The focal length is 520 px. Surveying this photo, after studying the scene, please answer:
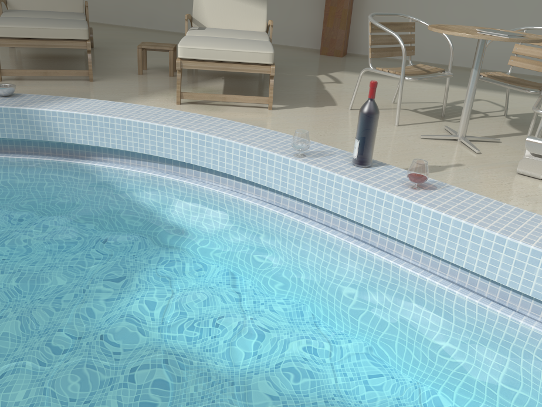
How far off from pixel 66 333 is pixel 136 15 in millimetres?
6758

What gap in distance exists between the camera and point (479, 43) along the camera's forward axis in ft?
10.7

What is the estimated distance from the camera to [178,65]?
377 centimetres

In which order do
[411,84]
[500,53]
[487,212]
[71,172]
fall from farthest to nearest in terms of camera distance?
[500,53]
[411,84]
[71,172]
[487,212]

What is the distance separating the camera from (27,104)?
3.31 m

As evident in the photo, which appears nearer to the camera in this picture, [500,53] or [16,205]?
[16,205]

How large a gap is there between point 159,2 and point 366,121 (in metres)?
5.87

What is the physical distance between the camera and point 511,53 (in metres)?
6.28

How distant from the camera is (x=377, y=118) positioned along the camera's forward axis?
2.58m

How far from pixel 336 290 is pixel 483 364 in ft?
2.10

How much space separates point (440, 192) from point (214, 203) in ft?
4.05

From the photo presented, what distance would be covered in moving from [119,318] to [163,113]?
1723 millimetres

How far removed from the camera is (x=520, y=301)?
7.20ft

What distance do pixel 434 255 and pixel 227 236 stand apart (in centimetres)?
99

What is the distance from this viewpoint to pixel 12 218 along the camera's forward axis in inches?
103

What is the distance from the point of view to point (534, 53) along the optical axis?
12.8ft

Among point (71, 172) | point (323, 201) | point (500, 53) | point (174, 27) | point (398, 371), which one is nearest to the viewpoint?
point (398, 371)

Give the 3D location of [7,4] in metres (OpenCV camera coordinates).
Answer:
(-2.55, -1.92, 5.05)

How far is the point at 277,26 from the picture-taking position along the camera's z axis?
706cm

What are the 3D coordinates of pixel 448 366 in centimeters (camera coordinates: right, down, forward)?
(63, 58, 185)

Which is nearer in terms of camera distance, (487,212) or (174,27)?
(487,212)

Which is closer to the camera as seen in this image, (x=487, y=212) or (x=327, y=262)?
(x=487, y=212)

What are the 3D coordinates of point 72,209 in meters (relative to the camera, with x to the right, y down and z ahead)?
(-1.05, 0.03, 2.76)
